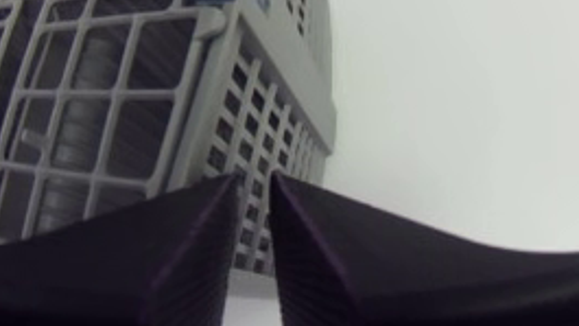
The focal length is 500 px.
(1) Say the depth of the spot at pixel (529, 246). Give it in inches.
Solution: 7.1 in
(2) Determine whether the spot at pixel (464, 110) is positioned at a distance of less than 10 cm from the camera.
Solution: No
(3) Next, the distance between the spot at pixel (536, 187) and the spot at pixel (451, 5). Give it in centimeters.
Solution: 9.5 cm
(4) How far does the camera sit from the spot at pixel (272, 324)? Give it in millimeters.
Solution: 203 mm
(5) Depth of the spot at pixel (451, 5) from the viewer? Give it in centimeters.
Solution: 22.0 cm
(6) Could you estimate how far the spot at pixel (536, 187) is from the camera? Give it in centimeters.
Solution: 18.6 cm
